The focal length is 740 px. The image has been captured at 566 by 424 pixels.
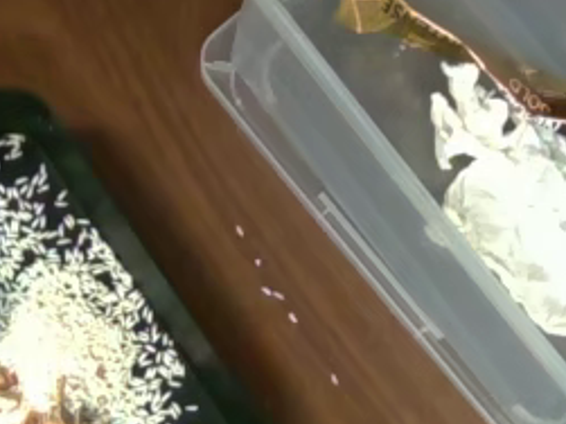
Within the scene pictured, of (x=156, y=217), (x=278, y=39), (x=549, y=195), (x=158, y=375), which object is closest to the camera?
(x=278, y=39)

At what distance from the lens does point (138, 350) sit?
1.201 ft

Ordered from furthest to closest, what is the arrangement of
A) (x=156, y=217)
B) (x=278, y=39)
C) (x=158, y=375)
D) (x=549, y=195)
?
(x=549, y=195), (x=156, y=217), (x=158, y=375), (x=278, y=39)

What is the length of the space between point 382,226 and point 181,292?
0.11 m

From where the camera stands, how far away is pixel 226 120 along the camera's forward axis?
414mm

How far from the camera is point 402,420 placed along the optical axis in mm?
394

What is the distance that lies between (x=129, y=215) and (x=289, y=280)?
0.09m

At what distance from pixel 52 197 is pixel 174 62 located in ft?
0.34

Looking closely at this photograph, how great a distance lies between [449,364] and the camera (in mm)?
404

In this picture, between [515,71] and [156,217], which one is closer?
[156,217]

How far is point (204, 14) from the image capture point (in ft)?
1.41

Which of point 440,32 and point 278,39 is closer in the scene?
point 278,39

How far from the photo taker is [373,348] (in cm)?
40.0

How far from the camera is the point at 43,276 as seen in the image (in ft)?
1.20

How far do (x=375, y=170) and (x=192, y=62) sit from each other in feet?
0.47

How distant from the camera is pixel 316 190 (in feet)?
1.35

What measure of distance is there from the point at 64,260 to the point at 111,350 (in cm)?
5.2

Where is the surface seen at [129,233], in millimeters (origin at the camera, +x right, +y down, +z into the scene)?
(-76, 11, 361)

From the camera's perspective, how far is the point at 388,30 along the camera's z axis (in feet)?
1.44

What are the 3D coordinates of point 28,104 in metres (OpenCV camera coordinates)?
(-0.127, -0.053, 0.365)

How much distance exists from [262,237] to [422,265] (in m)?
0.09

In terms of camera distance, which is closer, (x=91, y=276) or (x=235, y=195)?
(x=91, y=276)

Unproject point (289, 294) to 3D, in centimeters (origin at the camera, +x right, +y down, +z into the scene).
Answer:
(0.3, 4.5, 39.7)
